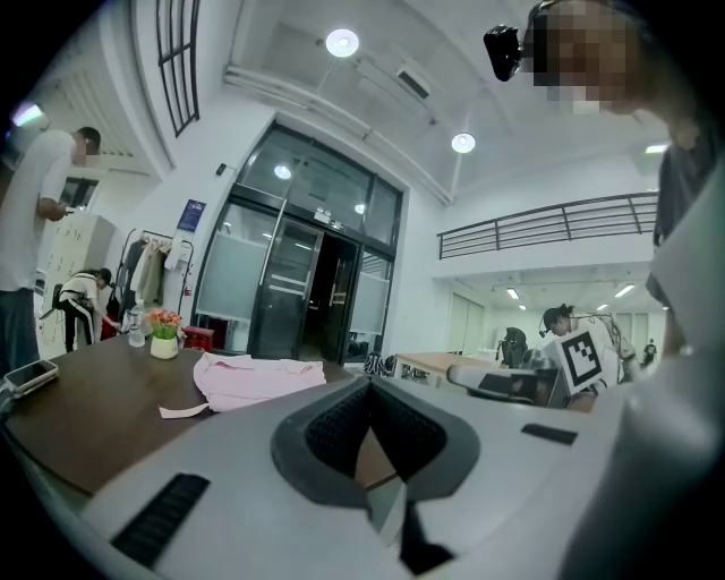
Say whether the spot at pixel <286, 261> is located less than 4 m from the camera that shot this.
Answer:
yep
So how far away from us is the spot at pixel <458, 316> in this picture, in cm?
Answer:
Seen from the camera, the spot at pixel <458, 316> lies at a depth of 524.3 cm.
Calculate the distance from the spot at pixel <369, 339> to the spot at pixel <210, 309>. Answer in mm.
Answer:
The straight-line distance between the spot at pixel <369, 339> and the spot at pixel <210, 309> is 3020 mm.
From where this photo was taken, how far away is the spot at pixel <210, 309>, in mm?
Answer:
The estimated depth of the spot at pixel <210, 309> from the camera is 2028 mm.
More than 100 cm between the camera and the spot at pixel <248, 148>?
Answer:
yep
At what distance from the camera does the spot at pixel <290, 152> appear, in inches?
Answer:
The spot at pixel <290, 152> is at a depth of 105.9 in.
